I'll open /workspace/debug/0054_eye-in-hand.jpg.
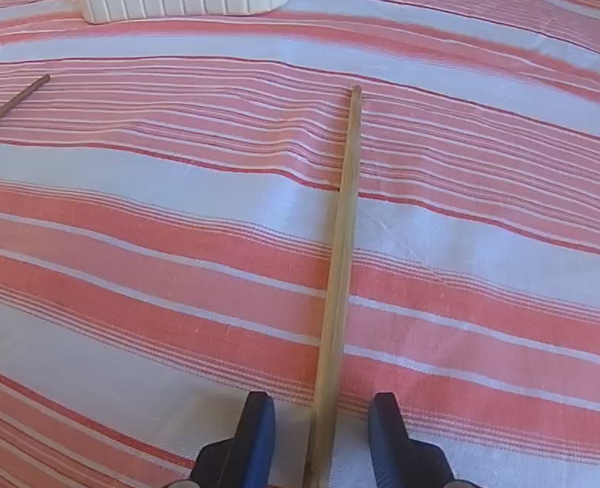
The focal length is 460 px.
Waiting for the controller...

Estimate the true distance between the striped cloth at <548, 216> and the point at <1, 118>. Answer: around 28.9 centimetres
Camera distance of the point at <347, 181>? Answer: around 17.5 centimetres
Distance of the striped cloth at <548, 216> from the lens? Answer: around 16.3 centimetres
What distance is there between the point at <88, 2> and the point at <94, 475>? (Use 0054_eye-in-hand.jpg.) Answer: around 30.5 centimetres
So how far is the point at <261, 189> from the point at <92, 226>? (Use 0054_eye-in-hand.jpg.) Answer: around 6.7 centimetres
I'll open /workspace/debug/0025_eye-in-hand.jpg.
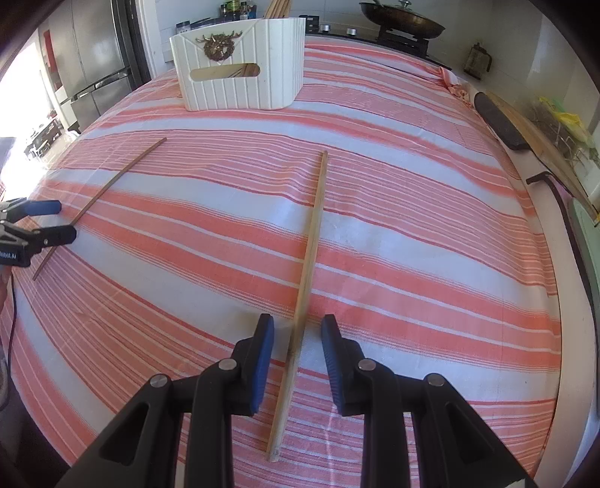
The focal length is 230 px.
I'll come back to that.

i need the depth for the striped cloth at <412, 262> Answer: around 14.4 centimetres
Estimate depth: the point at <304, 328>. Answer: around 12.3 centimetres
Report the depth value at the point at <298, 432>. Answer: around 9.5 centimetres
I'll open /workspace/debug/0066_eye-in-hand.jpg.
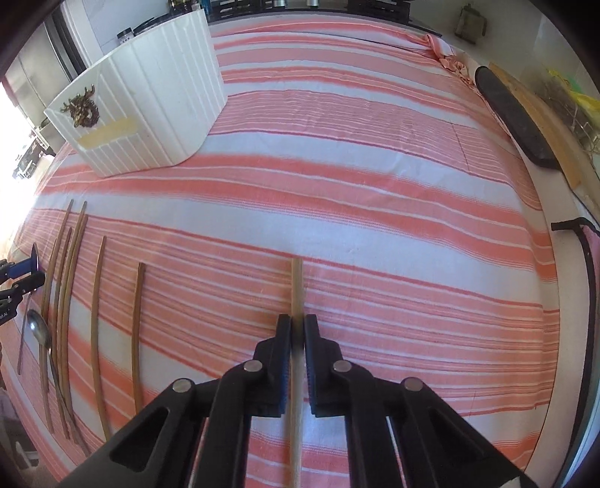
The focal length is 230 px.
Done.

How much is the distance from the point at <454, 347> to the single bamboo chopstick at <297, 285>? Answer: around 10.6 centimetres
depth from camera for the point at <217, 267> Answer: around 13.7 centimetres
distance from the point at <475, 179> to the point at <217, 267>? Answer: around 22.0 centimetres
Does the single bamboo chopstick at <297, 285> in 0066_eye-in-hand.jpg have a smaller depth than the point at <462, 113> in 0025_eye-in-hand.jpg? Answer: yep
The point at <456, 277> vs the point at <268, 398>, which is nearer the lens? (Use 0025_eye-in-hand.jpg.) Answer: the point at <268, 398>
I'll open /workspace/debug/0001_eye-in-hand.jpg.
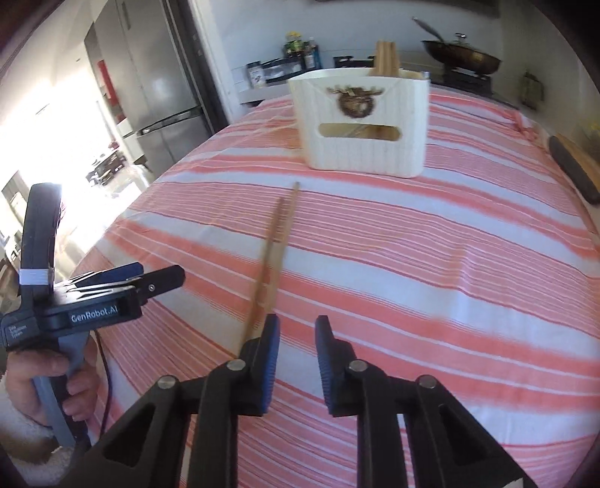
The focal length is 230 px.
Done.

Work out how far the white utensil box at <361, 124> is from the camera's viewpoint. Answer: around 21.3 centimetres
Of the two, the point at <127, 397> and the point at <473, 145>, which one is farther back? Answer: the point at <473, 145>
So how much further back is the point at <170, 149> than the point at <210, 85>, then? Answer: around 44.9 centimetres
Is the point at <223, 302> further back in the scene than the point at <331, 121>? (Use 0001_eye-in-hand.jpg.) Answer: nope
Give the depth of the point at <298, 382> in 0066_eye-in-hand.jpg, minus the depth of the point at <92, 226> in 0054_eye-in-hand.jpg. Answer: -5.1 centimetres
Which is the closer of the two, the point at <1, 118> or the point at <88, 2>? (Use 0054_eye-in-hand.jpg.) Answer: the point at <1, 118>
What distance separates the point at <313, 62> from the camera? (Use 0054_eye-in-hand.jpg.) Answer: around 22.9 centimetres
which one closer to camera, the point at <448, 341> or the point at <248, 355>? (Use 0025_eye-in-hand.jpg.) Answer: the point at <248, 355>
